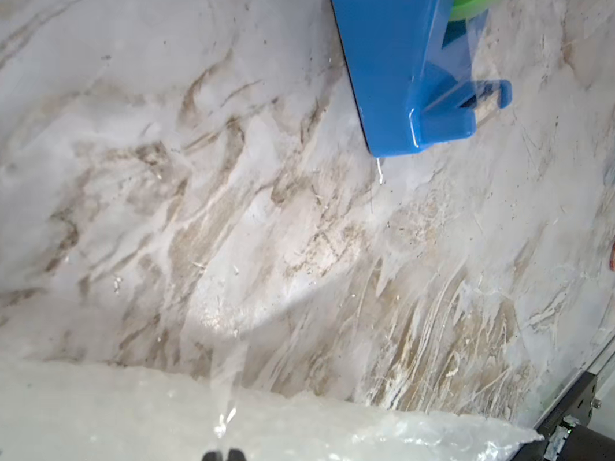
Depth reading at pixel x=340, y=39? 18.6cm.
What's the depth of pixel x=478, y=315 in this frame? 32.5cm.
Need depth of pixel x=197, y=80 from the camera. 13.9cm.
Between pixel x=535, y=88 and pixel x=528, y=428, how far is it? 31.3cm.
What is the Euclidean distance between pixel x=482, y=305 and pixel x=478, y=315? 0.8cm.
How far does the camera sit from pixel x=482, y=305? 32.8cm.
